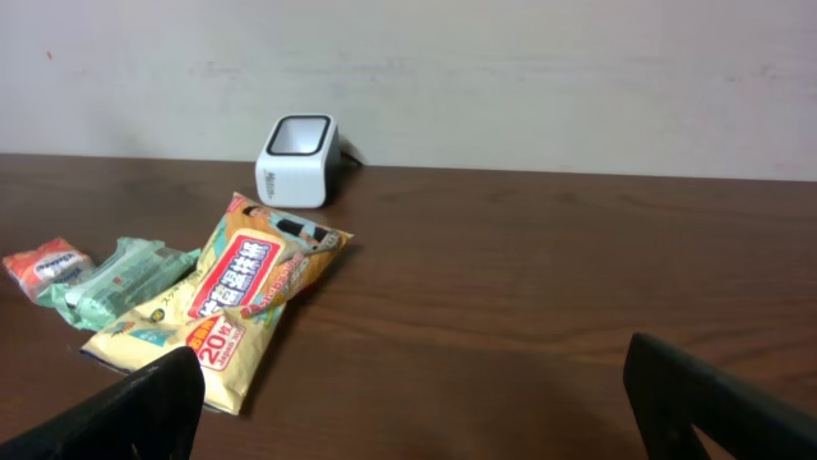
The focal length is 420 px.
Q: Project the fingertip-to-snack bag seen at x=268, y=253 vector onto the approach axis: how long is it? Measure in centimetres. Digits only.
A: 23.0
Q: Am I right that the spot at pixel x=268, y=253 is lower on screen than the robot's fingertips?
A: no
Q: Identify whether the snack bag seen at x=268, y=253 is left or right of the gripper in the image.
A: left
